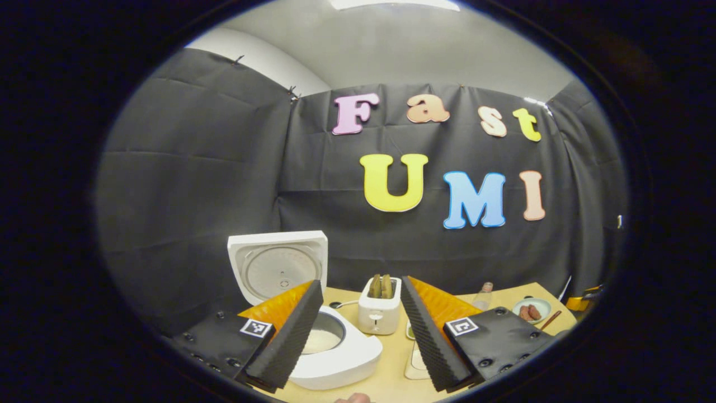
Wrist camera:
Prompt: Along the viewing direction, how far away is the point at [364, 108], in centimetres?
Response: 96.7 centimetres

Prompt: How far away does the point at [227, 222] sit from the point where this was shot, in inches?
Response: 28.6 inches

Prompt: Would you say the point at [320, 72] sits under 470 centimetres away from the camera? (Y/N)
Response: Y

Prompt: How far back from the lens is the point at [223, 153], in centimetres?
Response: 68.7 centimetres

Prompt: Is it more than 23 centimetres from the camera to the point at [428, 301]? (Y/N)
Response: N

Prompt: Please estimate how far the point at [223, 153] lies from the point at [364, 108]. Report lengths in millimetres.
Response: 868 millimetres

